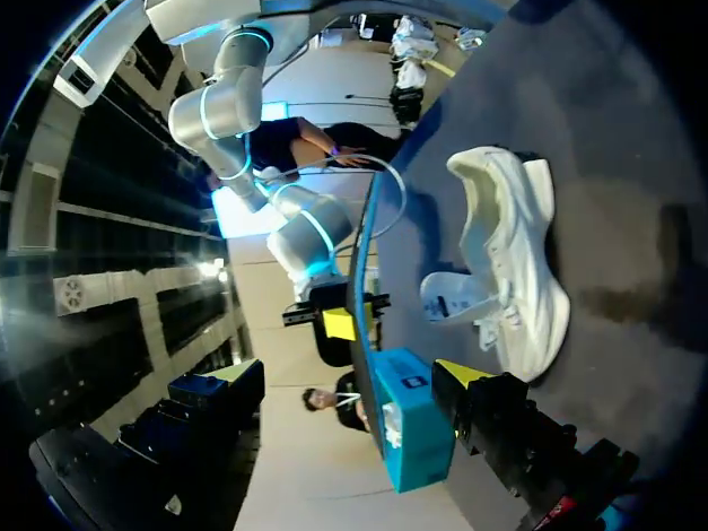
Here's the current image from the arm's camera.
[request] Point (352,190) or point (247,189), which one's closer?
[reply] Pretty sure it's point (247,189).
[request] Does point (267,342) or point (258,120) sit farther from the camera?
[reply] Point (267,342) sits farther back.
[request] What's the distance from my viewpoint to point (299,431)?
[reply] 2.10 m, roughly.
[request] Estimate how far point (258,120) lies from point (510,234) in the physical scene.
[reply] My estimate is 0.45 m.
